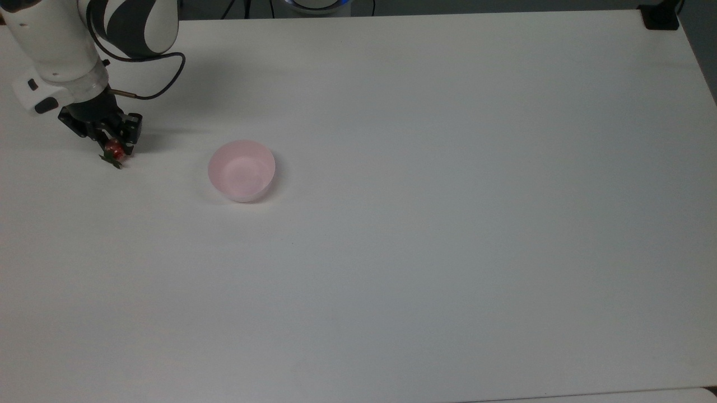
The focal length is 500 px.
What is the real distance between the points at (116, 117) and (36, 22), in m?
0.222
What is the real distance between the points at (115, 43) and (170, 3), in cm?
9.4
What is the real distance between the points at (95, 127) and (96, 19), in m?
0.236
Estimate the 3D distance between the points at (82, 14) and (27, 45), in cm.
8.4
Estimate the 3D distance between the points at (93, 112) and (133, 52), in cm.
15.4
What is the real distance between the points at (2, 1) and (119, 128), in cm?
28.5
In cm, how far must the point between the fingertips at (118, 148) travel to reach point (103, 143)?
2.6
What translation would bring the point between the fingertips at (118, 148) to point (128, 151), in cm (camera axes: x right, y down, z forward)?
2.4, 0.8, -1.1
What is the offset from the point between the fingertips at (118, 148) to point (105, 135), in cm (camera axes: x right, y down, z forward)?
-1.6, -2.1, -1.9
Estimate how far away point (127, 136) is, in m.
0.886
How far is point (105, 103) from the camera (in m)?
0.796
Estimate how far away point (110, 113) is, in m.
0.817
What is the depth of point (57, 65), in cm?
68.9
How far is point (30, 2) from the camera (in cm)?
61.4
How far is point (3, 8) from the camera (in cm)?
61.8
